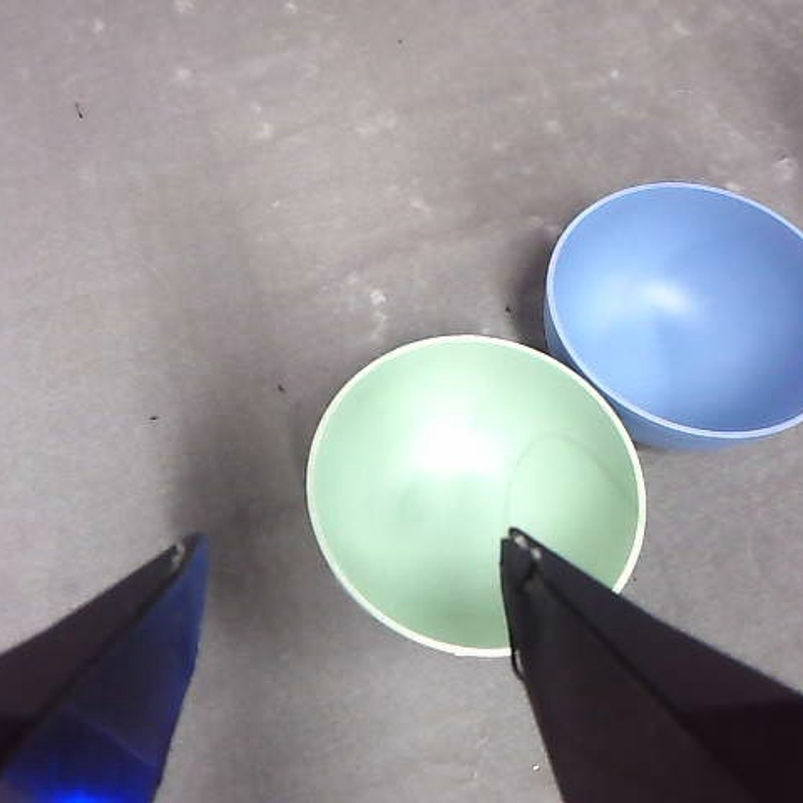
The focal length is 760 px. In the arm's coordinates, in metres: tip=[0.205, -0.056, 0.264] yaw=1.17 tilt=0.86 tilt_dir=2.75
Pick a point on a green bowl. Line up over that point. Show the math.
Green bowl: at (460, 439)
Spot straight below the gripper: (365, 722)
Gap right in the image ≈ 0.053 m
Gap up in the image ≈ 0.136 m
Image right, in the arm's axes = (cos(yaw), sin(yaw)) = (cos(1.17), sin(1.17)) = (0.390, 0.921)
Image up, in the arm's axes = (-sin(yaw), cos(yaw)) = (-0.921, 0.390)
Move = gap right × image right + gap up × image up = 0.053 × (0.390, 0.921) + 0.136 × (-0.921, 0.390) = (-0.105, 0.102) m
New position = tip + move = (0.205, -0.056) + (-0.105, 0.102) = (0.100, 0.046) m
Length of the move = √((-0.105)² + 0.102²) = 0.146 m
Lined up already (within 0.02 m)? 0.146 ≥ 0.02, so no
